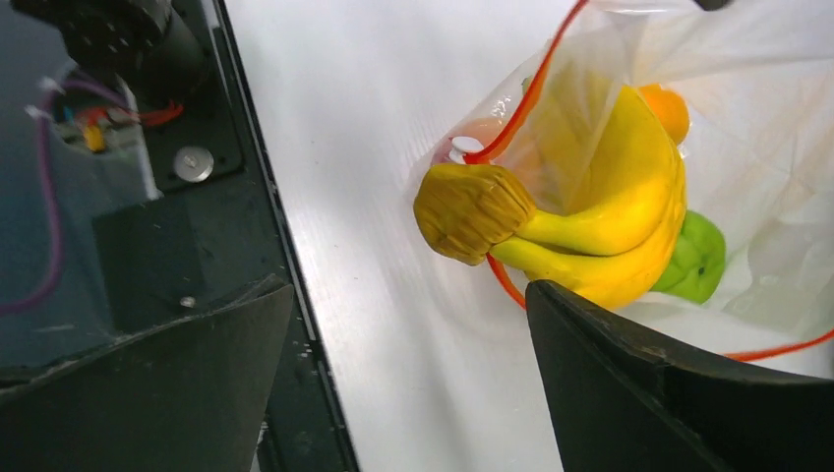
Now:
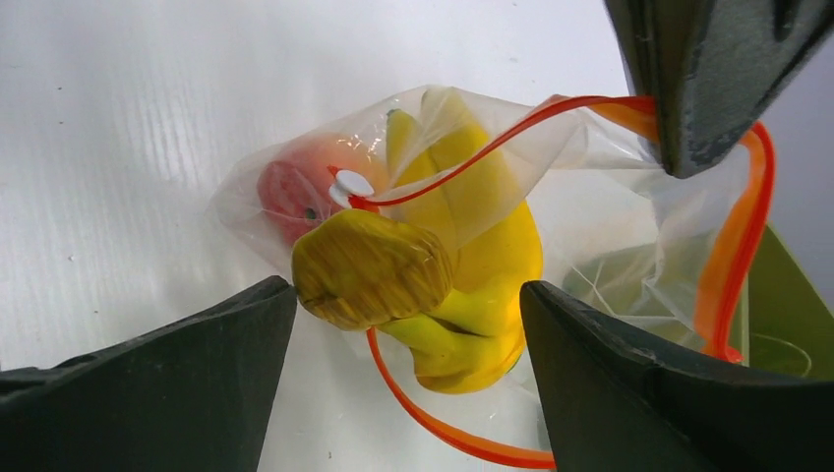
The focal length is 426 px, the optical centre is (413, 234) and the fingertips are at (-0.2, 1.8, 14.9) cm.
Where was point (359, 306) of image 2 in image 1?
[463, 239]
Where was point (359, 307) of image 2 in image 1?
[464, 240]
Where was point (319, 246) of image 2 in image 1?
[423, 198]
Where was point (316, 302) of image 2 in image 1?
[437, 244]
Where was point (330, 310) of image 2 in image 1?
[448, 247]
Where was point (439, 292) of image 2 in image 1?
[516, 214]
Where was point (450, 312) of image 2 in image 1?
[545, 233]
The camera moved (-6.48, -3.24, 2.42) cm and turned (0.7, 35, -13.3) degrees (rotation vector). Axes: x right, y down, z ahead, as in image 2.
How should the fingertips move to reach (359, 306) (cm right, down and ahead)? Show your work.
Same point in image 1: (463, 239)
Lens distortion: small
Without the rotation = (463, 239) rotated by (-0.7, -35, 13.3) degrees = (183, 224)
Parallax in x = 183 - 359 = -176 px
Pixels from centre = 183 - 413 = -230 px
Depth = (focal length × move right - pixels from centre × move ahead) / parallax = (426 × (-6.48) - (-230) × 2.42) / (-176) = (-2760.48 - (-556.6)) / (-176) = -2203.88 / (-176) = 12.5 cm
Right of the camera = (x - centre x) × depth / focal length = (359 - 413) × 12.5 / 426 = -1.6 cm
Down from the camera = (y - centre y) × depth / focal length = (306 - 234) × 12.5 / 426 = 2.1 cm
Offset = (right, down, depth) - fingertips = (-1.6, 2.1, 12.5) - (-0.2, 1.8, 14.9) = (-1.4, 0.3, -2.4) cm
Would the fingertips close on that exact spot? maybe
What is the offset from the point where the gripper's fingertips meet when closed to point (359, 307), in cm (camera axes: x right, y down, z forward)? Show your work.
Same point in image 1: (464, 240)
Lens distortion: small
Without the rotation = (464, 240) rotated by (-0.7, -35, 13.3) degrees = (184, 226)
Parallax in x = 184 - 359 = -175 px
Pixels from centre = 184 - 413 = -229 px
Depth = (focal length × move right - pixels from centre × move ahead) / parallax = (426 × (-6.48) - (-229) × 2.42) / (-175) = (-2760.48 - (-554.18)) / (-175) = -2206.3 / (-175) = 12.6 cm
Right of the camera = (x - centre x) × depth / focal length = (359 - 413) × 12.6 / 426 = -1.6 cm
Down from the camera = (y - centre y) × depth / focal length = (307 - 234) × 12.6 / 426 = 2.2 cm
Offset = (right, down, depth) - fingertips = (-1.6, 2.2, 12.6) - (-0.2, 1.8, 14.9) = (-1.4, 0.4, -2.3) cm
Would the fingertips close on that exact spot? maybe
